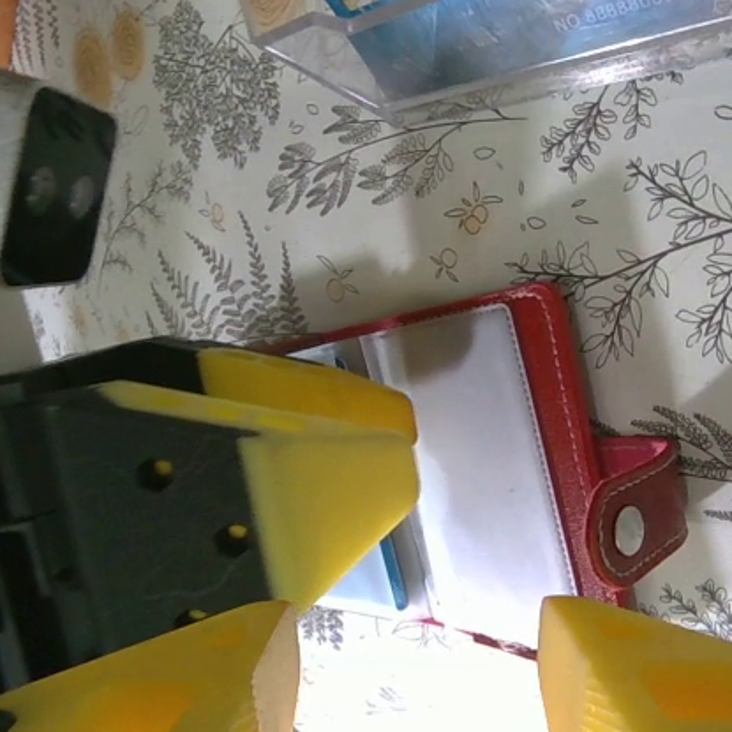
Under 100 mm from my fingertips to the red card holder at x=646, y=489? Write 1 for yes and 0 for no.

1

